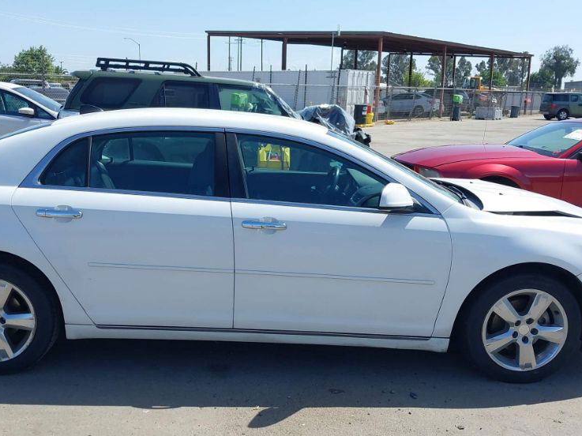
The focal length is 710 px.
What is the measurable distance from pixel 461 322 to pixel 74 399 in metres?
2.37

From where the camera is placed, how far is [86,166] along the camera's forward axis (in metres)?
4.26

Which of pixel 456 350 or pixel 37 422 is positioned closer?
pixel 37 422

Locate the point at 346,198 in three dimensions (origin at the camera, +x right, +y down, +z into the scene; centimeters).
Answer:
(33, -12, 433)

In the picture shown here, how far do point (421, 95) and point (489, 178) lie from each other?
35.2 m

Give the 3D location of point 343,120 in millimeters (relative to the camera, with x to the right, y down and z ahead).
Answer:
(1102, -2075, 15189)

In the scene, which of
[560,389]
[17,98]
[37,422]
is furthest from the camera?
[17,98]

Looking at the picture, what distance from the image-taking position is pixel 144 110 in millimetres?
4674

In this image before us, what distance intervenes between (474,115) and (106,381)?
45.3m

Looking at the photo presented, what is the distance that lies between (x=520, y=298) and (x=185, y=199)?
2.12m

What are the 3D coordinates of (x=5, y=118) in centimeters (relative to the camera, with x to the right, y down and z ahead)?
(-492, -173, 1199)

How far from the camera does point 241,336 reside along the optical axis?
14.1 feet

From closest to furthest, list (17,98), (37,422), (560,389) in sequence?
1. (37,422)
2. (560,389)
3. (17,98)

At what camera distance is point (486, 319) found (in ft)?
14.2

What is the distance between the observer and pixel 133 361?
15.1ft

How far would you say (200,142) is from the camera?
436cm

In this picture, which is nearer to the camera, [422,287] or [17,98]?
[422,287]

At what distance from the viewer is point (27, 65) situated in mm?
51092

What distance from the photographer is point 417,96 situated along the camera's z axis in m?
41.8

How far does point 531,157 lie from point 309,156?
498 centimetres

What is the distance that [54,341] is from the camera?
437 centimetres

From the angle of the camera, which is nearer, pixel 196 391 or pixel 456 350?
pixel 196 391

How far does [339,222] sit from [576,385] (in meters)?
1.84
